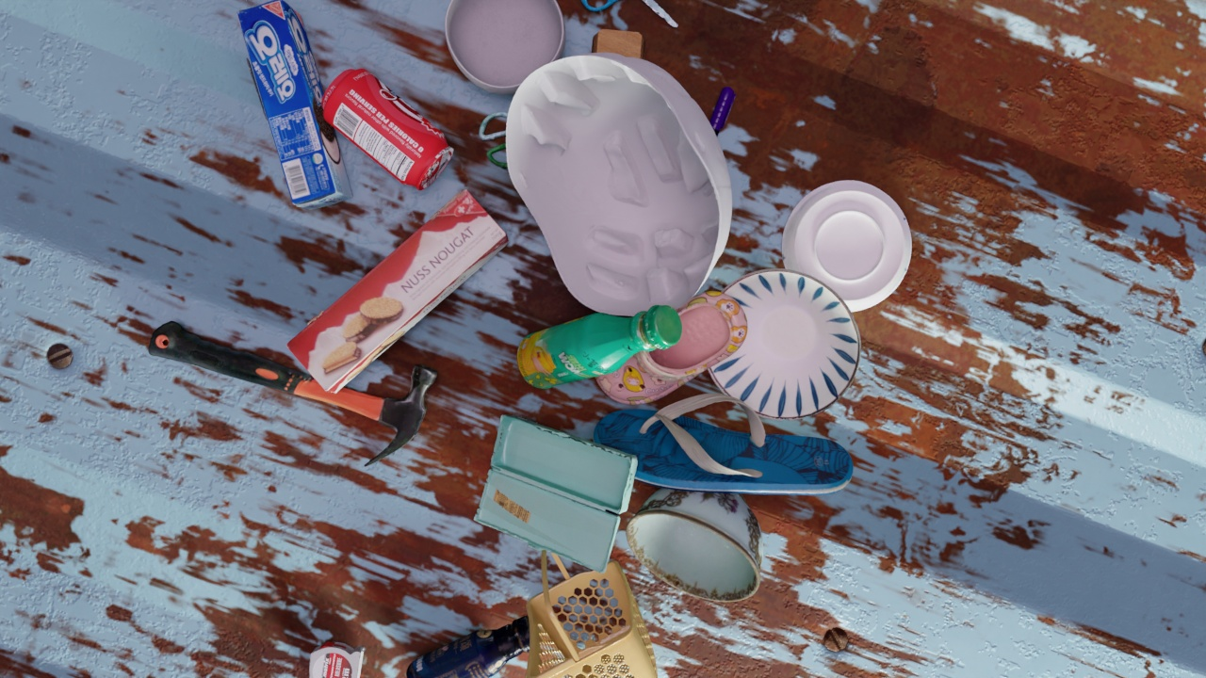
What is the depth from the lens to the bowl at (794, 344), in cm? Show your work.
Edge pixels: (709, 368), (857, 368)
Physical size parallel to the image plane ≈ 17.0 cm
Size in pixels = 857 - 709 = 148 px
Focal length ≈ 860 px
Depth = focal length · physical size / size in pixels = 860 · 17.0 / 148 = 98.8 cm
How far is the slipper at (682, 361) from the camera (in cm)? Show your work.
Edge pixels: (618, 402), (738, 303)
Physical size parallel to the image plane ≈ 17.6 cm
Size in pixels = √((738 - 618)² + (402 - 303)²) = 156 px
Depth = focal length · physical size / size in pixels = 860 · 17.6 / 156 = 97.0 cm
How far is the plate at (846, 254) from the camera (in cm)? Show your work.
Edge pixels: (794, 207), (903, 279)
Physical size parallel to the image plane ≈ 15.6 cm
Size in pixels = √((903 - 794)² + (279 - 207)²) = 131 px
Depth = focal length · physical size / size in pixels = 860 · 15.6 / 131 = 102.4 cm
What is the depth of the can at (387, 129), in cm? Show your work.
Edge pixels: (330, 83), (439, 173)
Physical size parallel to the image plane ≈ 16.2 cm
Size in pixels = √((439 - 330)² + (173 - 83)²) = 141 px
Depth = focal length · physical size / size in pixels = 860 · 16.2 / 141 = 98.8 cm
